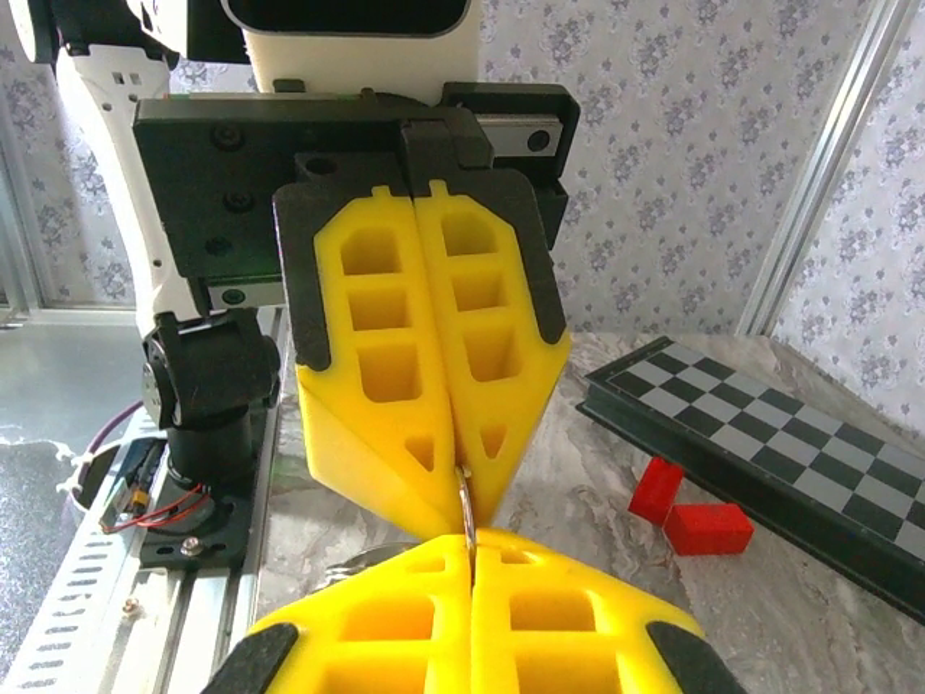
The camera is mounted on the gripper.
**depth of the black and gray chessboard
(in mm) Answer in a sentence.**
It's roughly 485 millimeters from the lens.

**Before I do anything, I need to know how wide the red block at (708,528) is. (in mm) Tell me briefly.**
About 40 millimeters, judging by the image.

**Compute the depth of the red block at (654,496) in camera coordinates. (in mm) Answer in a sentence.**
It's about 490 millimeters away.

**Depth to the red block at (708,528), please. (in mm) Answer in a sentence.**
I'd say 450 millimeters.

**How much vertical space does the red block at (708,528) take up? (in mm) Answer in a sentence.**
It's 31 millimeters tall.

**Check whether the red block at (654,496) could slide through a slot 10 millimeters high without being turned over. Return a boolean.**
False

